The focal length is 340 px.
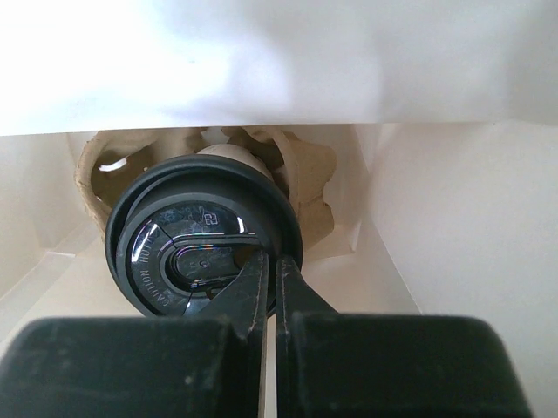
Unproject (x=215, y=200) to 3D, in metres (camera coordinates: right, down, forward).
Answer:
(-0.026, -0.003, 0.138)

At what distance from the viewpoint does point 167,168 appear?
14.3cm

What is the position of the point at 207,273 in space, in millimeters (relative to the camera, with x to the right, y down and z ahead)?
(-32, 29, 151)

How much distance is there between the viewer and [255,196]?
145mm

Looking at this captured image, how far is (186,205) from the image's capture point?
0.140 metres

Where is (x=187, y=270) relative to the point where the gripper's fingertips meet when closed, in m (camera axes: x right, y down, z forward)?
(-0.039, 0.009, 0.002)

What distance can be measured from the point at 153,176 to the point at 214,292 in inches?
2.27

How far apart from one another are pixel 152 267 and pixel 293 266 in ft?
0.239

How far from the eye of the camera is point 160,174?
0.470ft

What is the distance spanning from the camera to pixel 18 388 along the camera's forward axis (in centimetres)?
3.0

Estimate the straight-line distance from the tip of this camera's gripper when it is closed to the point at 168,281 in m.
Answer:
0.049

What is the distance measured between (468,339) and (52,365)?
0.128ft

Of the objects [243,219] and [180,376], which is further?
[243,219]

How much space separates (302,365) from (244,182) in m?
0.117

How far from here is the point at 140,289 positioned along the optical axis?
6.02 inches

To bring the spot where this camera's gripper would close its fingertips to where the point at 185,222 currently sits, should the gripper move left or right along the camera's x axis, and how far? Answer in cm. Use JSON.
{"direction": "left", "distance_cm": 3.7}

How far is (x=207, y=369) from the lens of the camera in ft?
0.106

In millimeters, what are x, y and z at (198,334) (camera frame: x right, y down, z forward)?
(-8, 12, 33)

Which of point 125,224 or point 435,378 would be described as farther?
point 125,224

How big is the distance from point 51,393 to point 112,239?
0.129 m

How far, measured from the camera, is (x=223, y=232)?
0.473ft

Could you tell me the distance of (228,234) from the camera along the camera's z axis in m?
0.144

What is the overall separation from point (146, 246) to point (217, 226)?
32 mm
